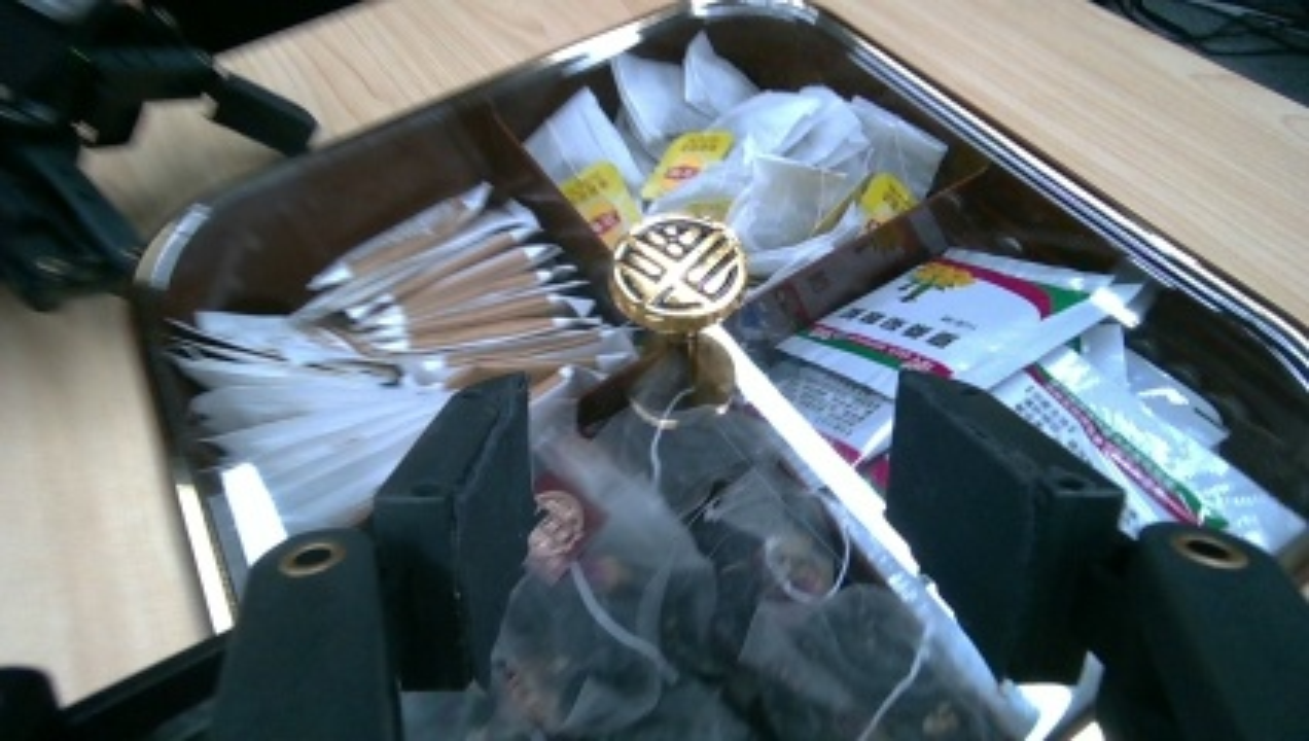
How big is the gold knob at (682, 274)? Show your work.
Real span: about 3.1 cm
Edge pixels: (612, 274), (745, 274)
Span in pixels = 745 - 612 = 133 px
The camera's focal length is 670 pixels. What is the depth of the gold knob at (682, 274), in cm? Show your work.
Distance from the camera = focal length * real span / span in pixels = 670 * 3.1 / 133 = 15.6 cm
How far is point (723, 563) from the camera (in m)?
0.149
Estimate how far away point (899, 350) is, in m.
0.189
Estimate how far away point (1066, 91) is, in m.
0.320
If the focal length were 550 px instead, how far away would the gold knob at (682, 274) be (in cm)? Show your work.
Distance from the camera = focal length * real span / span in pixels = 550 * 3.1 / 133 = 12.8 cm
